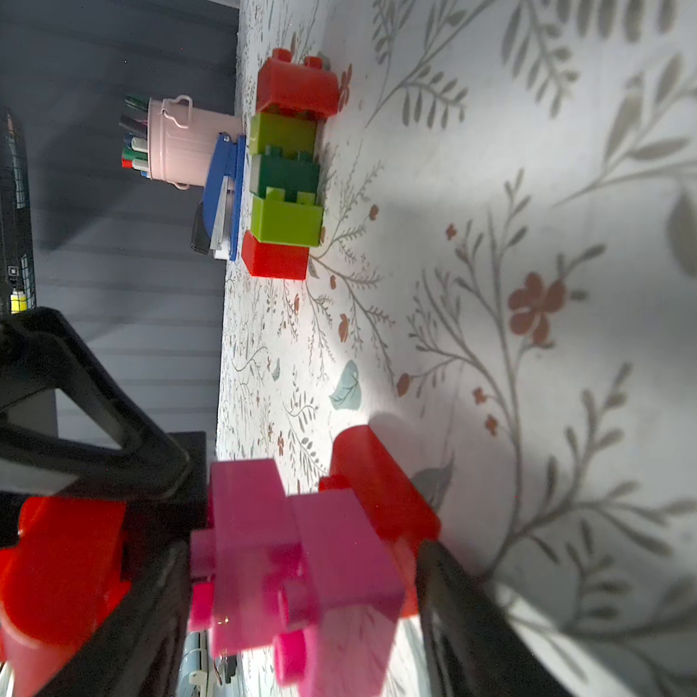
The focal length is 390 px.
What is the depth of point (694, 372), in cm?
5.2
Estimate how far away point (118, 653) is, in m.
0.063
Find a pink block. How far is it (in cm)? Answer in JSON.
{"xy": [341, 603], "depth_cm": 7.9}
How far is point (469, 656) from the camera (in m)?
0.066
